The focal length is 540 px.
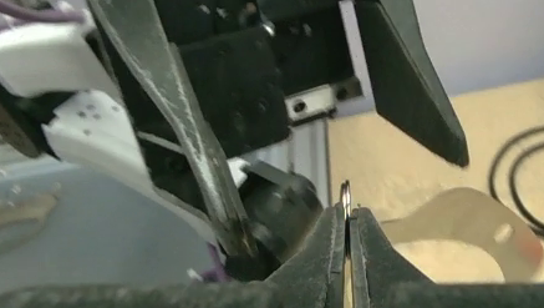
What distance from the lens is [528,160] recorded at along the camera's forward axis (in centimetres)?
59.0

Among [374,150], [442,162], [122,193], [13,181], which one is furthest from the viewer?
[13,181]

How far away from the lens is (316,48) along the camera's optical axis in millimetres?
238

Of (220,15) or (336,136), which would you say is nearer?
(220,15)

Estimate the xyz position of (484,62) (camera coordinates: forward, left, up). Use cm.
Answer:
(70.0, -29.1, 12.3)

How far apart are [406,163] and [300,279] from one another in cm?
58.0

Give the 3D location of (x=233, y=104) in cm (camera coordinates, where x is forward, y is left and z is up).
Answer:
(22.5, 1.5, 2.1)

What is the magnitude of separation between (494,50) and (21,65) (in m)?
0.550

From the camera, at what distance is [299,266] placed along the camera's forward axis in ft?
0.322

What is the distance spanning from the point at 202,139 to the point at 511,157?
0.529 m

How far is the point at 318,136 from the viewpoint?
0.724 m

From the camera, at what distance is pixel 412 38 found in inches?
7.14

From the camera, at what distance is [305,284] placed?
8.8 centimetres

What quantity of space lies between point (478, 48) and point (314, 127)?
9.76 inches

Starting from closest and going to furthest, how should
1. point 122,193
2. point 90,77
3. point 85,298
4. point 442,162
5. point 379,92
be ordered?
point 85,298 < point 379,92 < point 90,77 < point 442,162 < point 122,193

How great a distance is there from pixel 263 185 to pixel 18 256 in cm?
40.3

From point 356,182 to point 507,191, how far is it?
177mm

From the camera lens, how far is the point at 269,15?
21.6cm

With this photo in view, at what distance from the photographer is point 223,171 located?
0.165 meters

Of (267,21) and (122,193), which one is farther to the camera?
(122,193)

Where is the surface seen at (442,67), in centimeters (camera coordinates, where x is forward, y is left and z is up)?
(70.9, -23.3, 11.7)

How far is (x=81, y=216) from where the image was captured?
0.744 m
